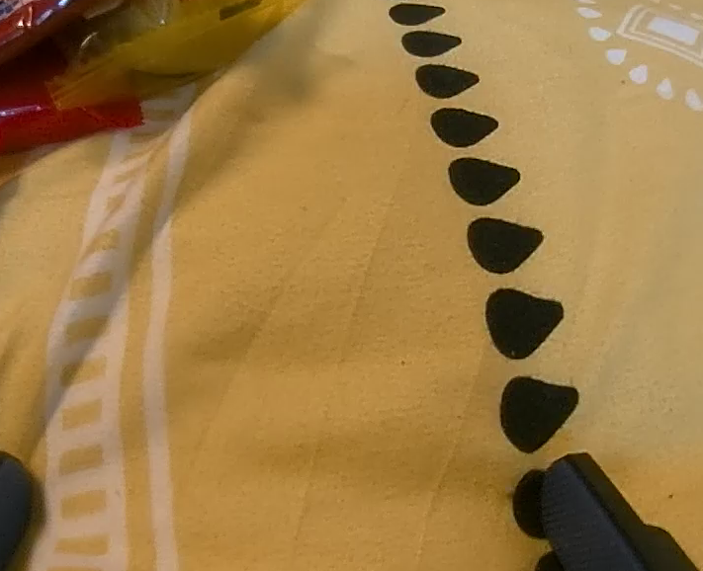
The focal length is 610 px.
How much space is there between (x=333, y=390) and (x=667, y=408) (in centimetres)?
6.6

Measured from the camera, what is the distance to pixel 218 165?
0.438ft

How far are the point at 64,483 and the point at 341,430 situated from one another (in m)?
0.049

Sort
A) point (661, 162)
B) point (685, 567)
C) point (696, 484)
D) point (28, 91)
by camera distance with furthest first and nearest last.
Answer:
point (661, 162)
point (28, 91)
point (696, 484)
point (685, 567)

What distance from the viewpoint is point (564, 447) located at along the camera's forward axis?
10.2 cm

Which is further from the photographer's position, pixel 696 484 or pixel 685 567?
pixel 696 484

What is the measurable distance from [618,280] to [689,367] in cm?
2.5

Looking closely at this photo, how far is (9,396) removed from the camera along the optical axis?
0.323 ft

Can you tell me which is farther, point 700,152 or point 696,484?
point 700,152

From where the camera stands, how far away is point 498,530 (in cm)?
9.3

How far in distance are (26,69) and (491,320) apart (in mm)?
120

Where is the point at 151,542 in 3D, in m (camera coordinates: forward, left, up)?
(0.087, 0.031, -0.041)

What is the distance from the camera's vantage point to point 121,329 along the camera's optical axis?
10.8cm

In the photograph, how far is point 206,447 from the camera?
0.319 feet

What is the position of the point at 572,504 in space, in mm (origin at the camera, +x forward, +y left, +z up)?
(88, -36, -35)

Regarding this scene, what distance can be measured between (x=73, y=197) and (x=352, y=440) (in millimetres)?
82

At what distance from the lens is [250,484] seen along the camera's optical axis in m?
0.094

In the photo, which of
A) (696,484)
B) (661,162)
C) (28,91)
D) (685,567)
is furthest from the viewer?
(661,162)

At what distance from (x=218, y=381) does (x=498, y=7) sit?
0.156m

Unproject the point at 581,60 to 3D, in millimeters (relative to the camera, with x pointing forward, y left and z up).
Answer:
(168, -72, 68)

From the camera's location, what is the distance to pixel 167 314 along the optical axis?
0.110 metres

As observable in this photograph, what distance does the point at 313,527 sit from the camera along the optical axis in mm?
91

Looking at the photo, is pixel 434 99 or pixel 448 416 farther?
pixel 434 99
